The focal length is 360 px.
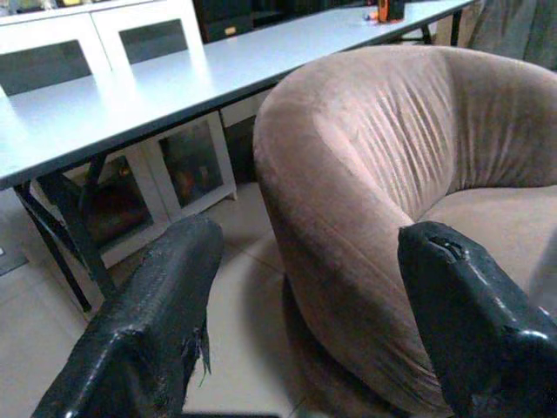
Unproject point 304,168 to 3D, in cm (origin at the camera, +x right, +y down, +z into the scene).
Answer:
(2.9, -5.5, 46.8)

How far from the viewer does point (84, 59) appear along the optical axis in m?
1.103

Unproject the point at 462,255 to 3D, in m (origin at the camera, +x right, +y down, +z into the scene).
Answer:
(0.038, 0.009, 0.075)

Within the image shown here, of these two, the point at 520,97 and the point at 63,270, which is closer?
the point at 520,97

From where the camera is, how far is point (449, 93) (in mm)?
826

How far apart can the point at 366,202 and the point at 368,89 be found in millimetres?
371

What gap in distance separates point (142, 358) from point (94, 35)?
4.287 feet

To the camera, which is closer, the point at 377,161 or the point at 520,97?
the point at 377,161

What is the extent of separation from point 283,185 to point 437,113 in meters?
0.527

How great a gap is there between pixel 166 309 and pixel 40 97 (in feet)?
3.396

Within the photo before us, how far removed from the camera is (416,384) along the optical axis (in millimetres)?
424

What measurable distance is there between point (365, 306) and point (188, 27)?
1.253 meters

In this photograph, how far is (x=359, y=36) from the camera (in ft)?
3.240

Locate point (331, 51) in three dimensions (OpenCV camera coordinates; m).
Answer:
(0.116, -0.376, 0.843)

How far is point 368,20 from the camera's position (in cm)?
125.2

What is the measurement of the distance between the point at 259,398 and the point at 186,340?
37.44 inches

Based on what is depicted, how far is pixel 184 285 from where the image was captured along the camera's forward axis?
72 mm

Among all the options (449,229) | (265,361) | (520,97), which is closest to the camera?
(449,229)

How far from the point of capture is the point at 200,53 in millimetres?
1147

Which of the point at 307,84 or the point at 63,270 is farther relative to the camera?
the point at 63,270

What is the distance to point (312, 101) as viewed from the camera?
0.592 metres

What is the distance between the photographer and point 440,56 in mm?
843

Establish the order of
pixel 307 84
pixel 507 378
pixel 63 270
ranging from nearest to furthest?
pixel 507 378, pixel 307 84, pixel 63 270
